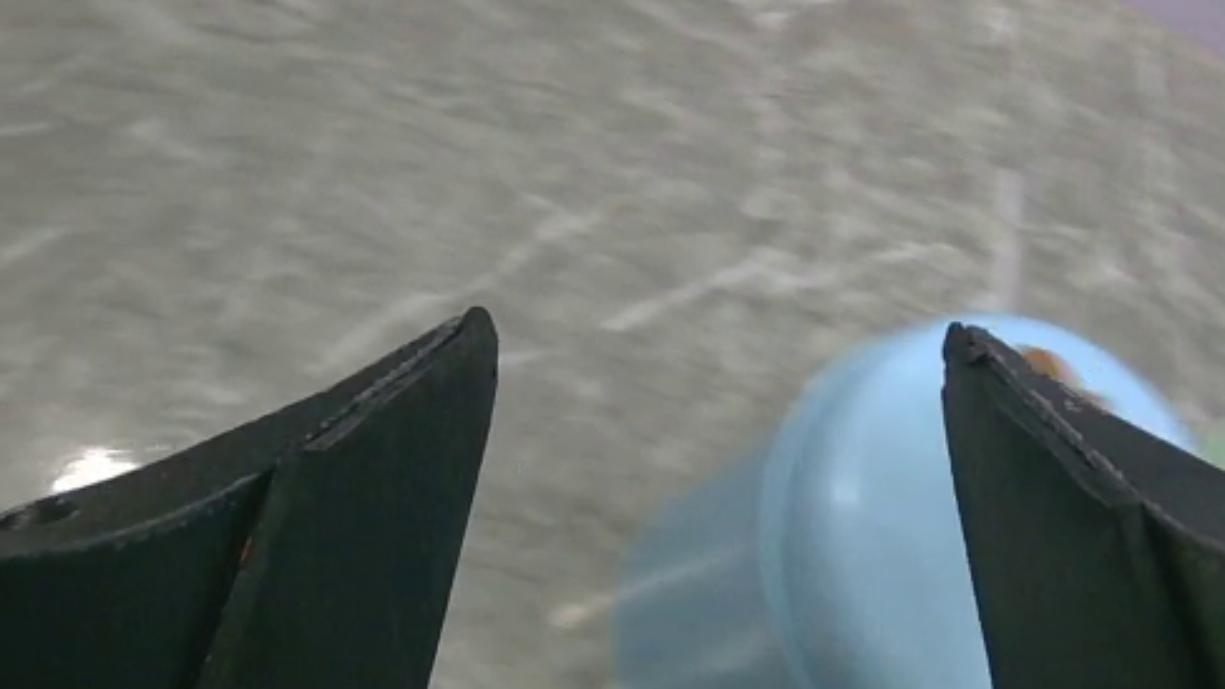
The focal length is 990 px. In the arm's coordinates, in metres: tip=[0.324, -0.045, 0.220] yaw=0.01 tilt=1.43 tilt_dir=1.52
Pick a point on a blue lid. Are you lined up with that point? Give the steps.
Blue lid: pixel (864, 526)
Where the gripper would land if it went straight down: (485, 583)
Gap right in the picture ≈ 0.050 m
Gap up in the picture ≈ -0.012 m (as if seen from straight overhead; perspective puts the point's pixel above the landing spot)
Picture right, in the arm's axes = (cos(yaw), sin(yaw)) = (cos(0.01), sin(0.01)) = (1.000, 0.010)
Picture up, in the arm's axes = (-sin(yaw), cos(yaw)) = (-0.010, 1.000)
Move = gap right * picture right + gap up * picture up = 0.050 * (1.000, 0.010) + (-0.012) * (-0.010, 1.000) = (0.050, -0.011) m
New position = tip + move = (0.324, -0.045) + (0.050, -0.011) = (0.374, -0.056) m
Length of the move = sqrt(0.050^2 + (-0.011)^2) = 0.051 m
Lined up (within 0.02 m)? 0.051 >= 0.02, so no
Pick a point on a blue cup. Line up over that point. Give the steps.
Blue cup: pixel (796, 614)
Where the gripper would land if it went straight down: (485, 583)
Gap right in the picture ≈ 0.042 m
Gap up in the picture ≈ -0.027 m
Picture right, in the arm's axes = (cos(yaw), sin(yaw)) = (cos(0.01), sin(0.01)) = (1.000, 0.010)
Picture up, in the arm's axes = (-sin(yaw), cos(yaw)) = (-0.010, 1.000)
Move = gap right * picture right + gap up * picture up = 0.042 * (1.000, 0.010) + (-0.027) * (-0.010, 1.000) = (0.042, -0.027) m
New position = tip + move = (0.324, -0.045) + (0.042, -0.027) = (0.366, -0.072) m
Length of the move = sqrt(0.042^2 + (-0.027)^2) = 0.050 m
Lined up before the move (within 0.02 m)? 0.050 >= 0.02, so no
